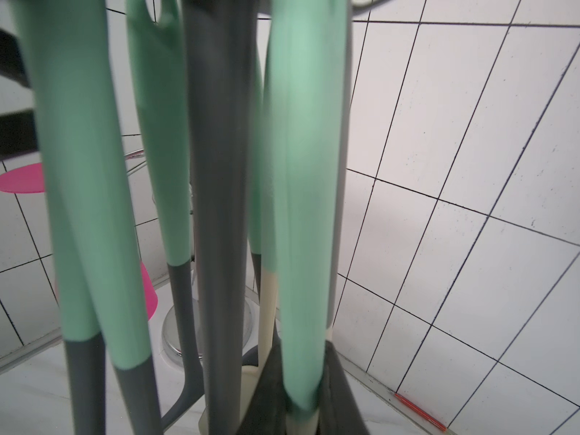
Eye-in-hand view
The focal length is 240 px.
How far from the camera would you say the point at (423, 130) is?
Depth: 10.7 in.

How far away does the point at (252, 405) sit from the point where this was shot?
2.6 in, roughly.

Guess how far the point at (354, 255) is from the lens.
Its depth is about 14.6 in.

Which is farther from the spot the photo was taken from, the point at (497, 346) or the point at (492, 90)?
The point at (497, 346), by depth.

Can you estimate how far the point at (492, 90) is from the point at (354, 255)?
About 9.5 in, straight-line.

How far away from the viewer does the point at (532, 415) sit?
I'd say 11.1 in.

